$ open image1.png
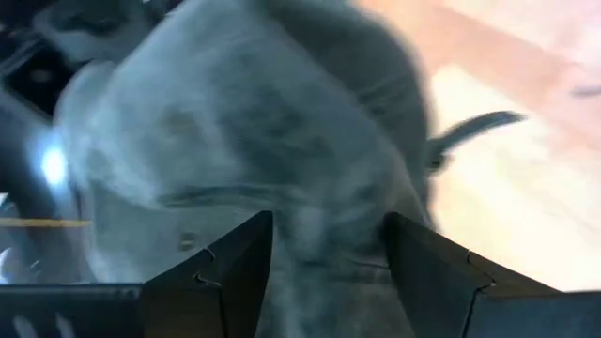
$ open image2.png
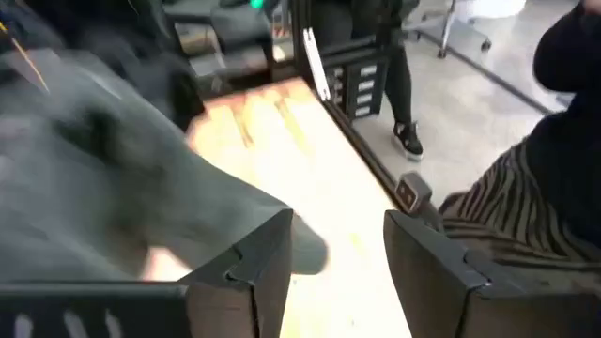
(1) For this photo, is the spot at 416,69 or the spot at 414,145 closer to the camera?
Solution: the spot at 414,145
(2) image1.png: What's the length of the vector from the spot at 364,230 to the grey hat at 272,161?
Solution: around 40 millimetres
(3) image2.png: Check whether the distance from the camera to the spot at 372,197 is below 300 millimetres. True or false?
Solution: false
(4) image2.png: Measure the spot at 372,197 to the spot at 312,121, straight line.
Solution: around 230 millimetres
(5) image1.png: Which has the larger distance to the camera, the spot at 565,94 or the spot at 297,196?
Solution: the spot at 565,94
